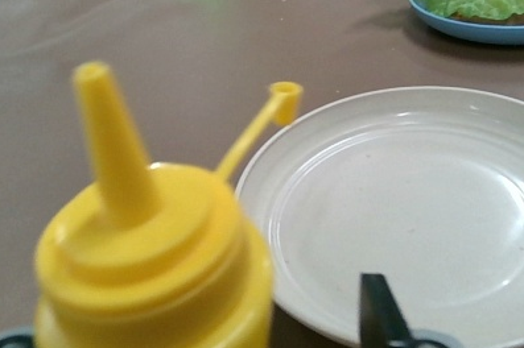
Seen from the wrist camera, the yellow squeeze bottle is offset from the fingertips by 1.2 centimetres left.
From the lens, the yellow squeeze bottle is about 9.6 centimetres away.
